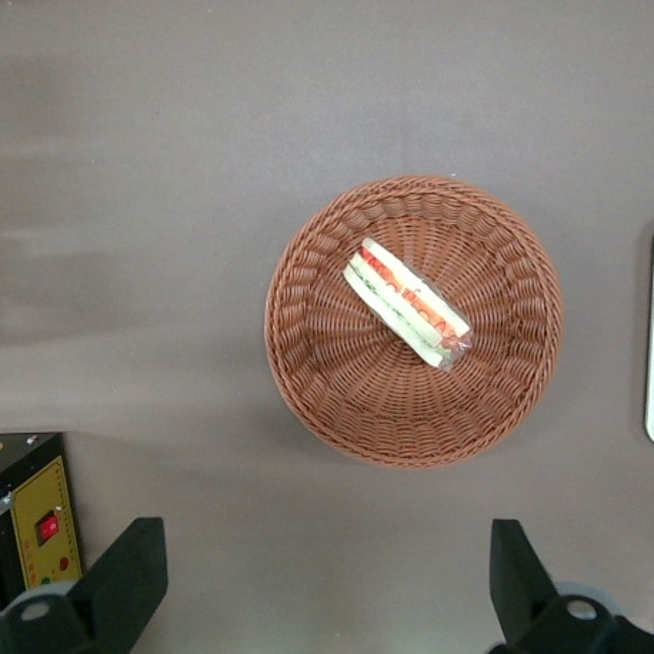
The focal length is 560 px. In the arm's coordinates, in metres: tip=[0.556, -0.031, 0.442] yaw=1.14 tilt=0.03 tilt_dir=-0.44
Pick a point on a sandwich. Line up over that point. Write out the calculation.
Sandwich: pixel (407, 304)
Going straight down, the gripper lands at: (360, 320)
Gap right in the image ≈ 0.045 m
Gap up in the image ≈ 0.026 m
Image right, in the arm's axes = (cos(yaw), sin(yaw)) = (cos(1.14), sin(1.14)) = (0.418, 0.909)
Image up, in the arm's axes = (-sin(yaw), cos(yaw)) = (-0.909, 0.418)
Move = gap right × image right + gap up × image up = 0.045 × (0.418, 0.909) + 0.026 × (-0.909, 0.418) = (-0.005, 0.052) m
Target = tip + move = (0.556, -0.031) + (-0.005, 0.052) = (0.551, 0.021) m
Length of the move = √((-0.005)² + 0.052²) = 0.052 m
Already lined up (within 0.02 m)? 0.052 ≥ 0.02, so no
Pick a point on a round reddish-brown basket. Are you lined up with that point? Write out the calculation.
Round reddish-brown basket: pixel (306, 371)
Going straight down, the gripper lands at: (360, 320)
Gap right in the image ≈ -0.057 m
Gap up in the image ≈ -0.053 m
Image right, in the arm's axes = (cos(yaw), sin(yaw)) = (cos(1.14), sin(1.14)) = (0.418, 0.909)
Image up, in the arm's axes = (-sin(yaw), cos(yaw)) = (-0.909, 0.418)
Move = gap right × image right + gap up × image up = -0.057 × (0.418, 0.909) + (-0.053) × (-0.909, 0.418) = (0.024, -0.074) m
Target = tip + move = (0.556, -0.031) + (0.024, -0.074) = (0.580, -0.105) m
Length of the move = √(0.024² + (-0.074)²) = 0.078 m
Lined up (within 0.02 m)? 0.078 ≥ 0.02, so no
